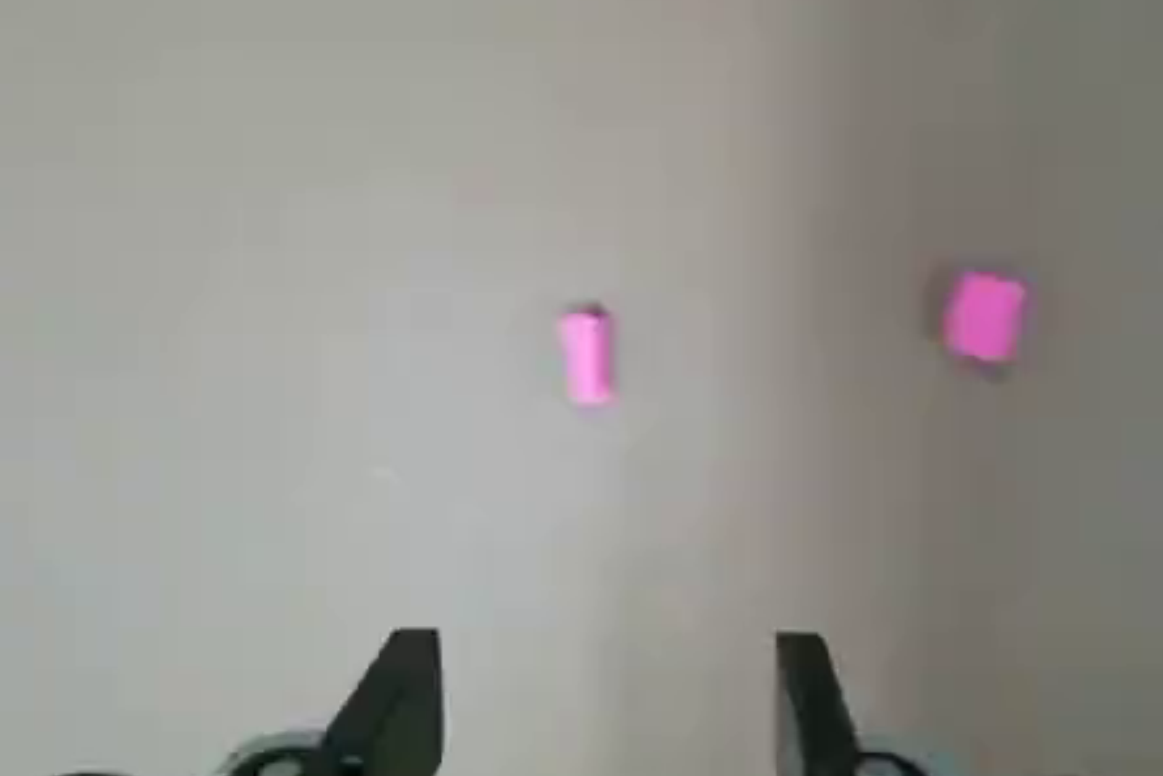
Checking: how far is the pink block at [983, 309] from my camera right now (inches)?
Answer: 16.0 in.
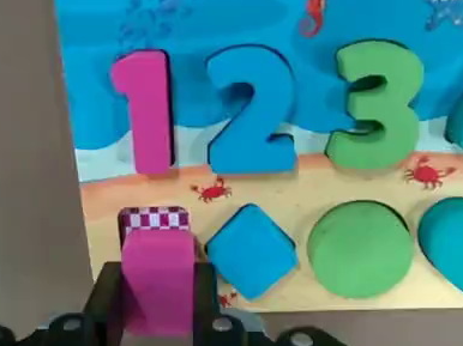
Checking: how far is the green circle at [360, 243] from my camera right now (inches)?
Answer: 5.9 in.
